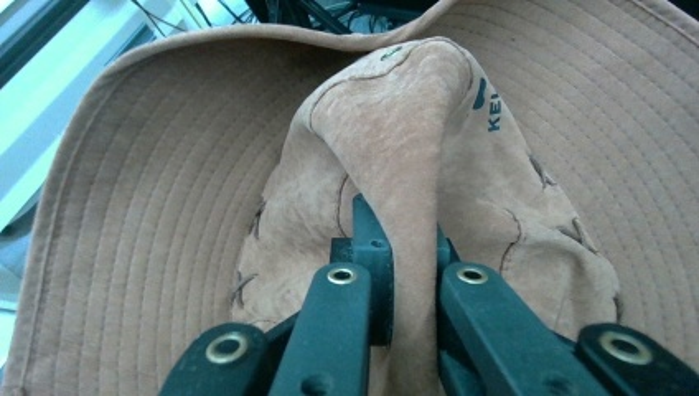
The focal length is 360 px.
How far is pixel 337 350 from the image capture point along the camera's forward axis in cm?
5.5

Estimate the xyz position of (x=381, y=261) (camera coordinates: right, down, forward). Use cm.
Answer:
(0.8, 1.5, 8.3)

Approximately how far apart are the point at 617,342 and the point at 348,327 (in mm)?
44

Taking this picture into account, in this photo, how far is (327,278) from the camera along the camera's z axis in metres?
0.07

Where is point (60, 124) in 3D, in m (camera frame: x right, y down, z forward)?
(-0.896, -0.227, 1.102)

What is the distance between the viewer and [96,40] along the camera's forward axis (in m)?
1.11

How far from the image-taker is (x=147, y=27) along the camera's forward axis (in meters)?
1.23

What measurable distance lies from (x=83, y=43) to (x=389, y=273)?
137.3cm

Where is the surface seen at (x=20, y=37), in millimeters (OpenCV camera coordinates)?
(-669, -328, 727)

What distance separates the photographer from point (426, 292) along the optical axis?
0.08m

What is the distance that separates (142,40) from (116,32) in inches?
3.65

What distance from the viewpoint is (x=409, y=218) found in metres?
0.09

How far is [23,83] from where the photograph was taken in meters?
0.98

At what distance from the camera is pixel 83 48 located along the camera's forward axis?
3.548 ft

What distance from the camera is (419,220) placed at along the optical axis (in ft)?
0.28

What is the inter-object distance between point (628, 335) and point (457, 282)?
0.03 m

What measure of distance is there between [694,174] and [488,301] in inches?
7.41
